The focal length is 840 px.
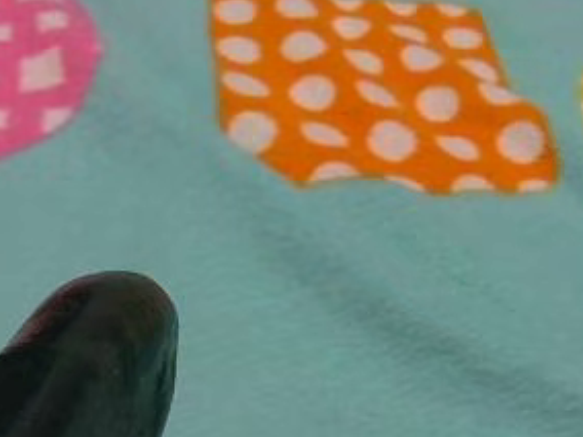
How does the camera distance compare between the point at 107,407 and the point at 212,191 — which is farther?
the point at 212,191

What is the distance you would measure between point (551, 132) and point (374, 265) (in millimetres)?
115

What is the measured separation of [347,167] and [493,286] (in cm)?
7.2

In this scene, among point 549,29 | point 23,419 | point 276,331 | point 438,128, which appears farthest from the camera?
point 549,29

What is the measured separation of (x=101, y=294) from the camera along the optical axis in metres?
0.09

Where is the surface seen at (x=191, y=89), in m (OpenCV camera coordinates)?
(-0.037, -0.050, 0.330)

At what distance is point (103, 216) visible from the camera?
28.0 centimetres

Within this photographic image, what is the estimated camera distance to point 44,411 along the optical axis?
6.9 cm

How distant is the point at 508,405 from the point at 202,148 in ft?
0.47

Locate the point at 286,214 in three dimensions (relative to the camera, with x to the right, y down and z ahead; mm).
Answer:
(-1, -1, 287)

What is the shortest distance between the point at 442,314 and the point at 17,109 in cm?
16.9

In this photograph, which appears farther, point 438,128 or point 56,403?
point 438,128

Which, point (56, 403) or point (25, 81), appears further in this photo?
point (25, 81)

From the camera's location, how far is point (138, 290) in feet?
0.31

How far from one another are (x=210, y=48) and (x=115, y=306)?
0.27 meters

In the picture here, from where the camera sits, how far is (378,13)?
1.264 ft

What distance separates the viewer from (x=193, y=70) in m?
0.34

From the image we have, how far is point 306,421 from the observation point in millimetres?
232

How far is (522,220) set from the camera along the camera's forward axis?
0.29 meters

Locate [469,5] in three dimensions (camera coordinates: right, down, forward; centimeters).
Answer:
(8.7, -10.4, 40.2)

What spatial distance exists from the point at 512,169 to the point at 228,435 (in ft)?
0.52

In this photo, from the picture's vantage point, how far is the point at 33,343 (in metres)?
0.08

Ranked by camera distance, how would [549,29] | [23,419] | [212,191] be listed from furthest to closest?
[549,29], [212,191], [23,419]
